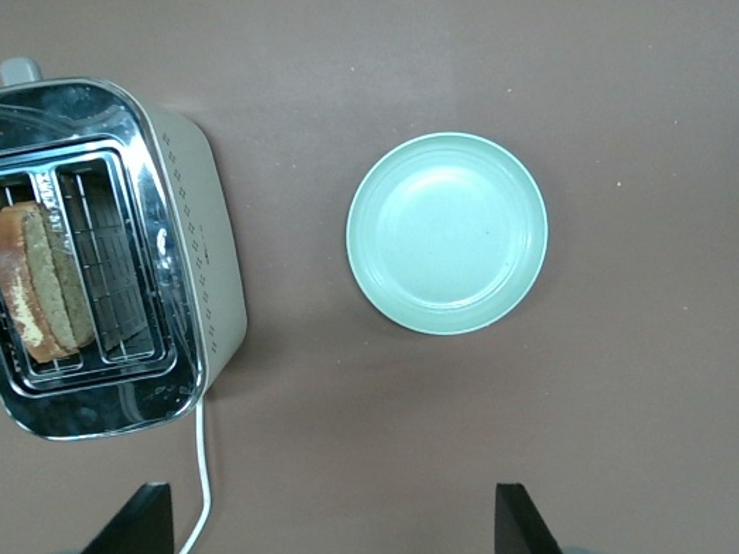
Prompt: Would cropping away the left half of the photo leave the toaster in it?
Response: No

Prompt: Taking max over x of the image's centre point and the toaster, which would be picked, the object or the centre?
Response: The centre

